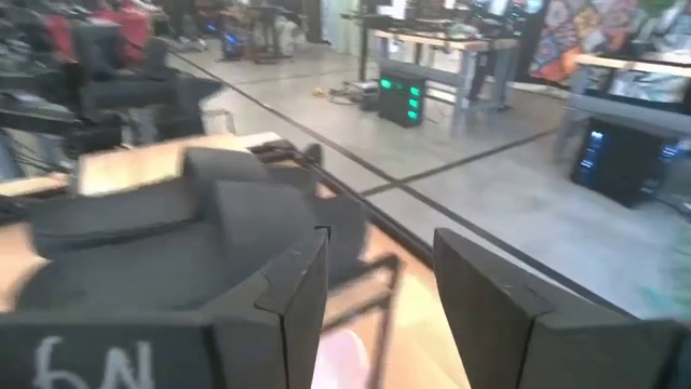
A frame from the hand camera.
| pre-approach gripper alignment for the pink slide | Left: 0.6in, down: 9.4in |
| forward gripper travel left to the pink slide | 7.0in |
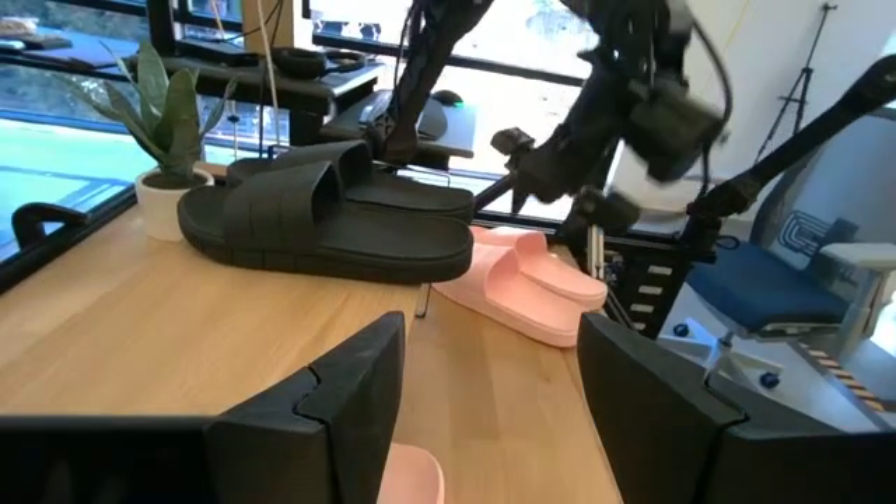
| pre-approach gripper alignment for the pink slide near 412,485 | Left: 1.7in, down: 9.4in |
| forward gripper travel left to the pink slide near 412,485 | 7.1in |
